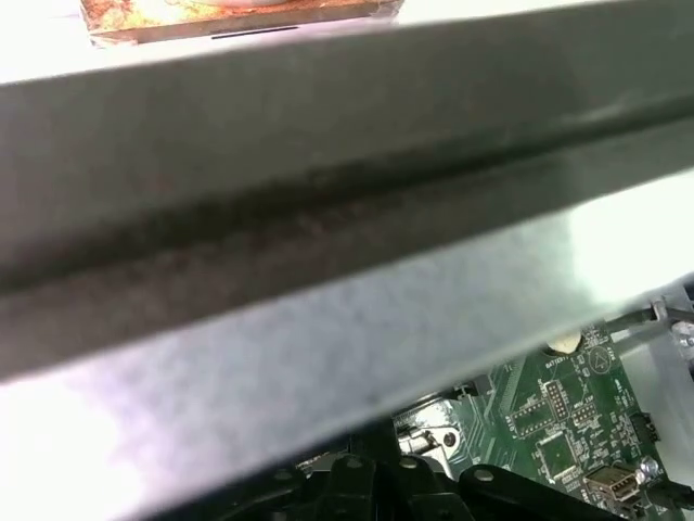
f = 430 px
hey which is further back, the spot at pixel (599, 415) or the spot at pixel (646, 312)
the spot at pixel (646, 312)
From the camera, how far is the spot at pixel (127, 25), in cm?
~18.9 cm
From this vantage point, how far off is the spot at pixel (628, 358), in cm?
~22.0 cm
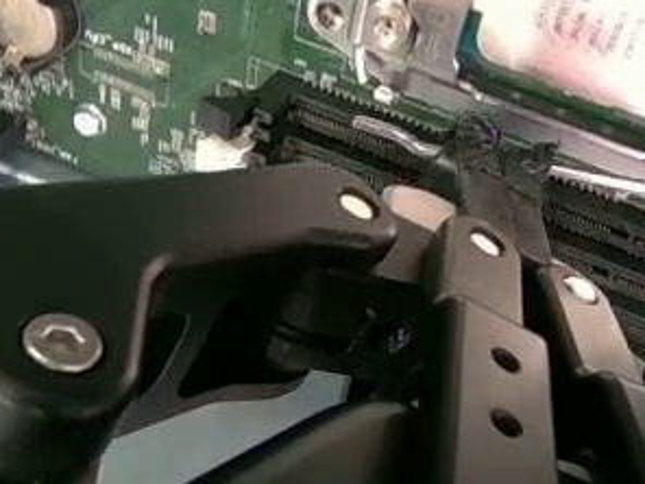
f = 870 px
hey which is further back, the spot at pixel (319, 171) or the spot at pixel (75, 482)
the spot at pixel (319, 171)
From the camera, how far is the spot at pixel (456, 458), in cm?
~7.4 cm
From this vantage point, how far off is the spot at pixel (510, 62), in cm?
~14.3 cm
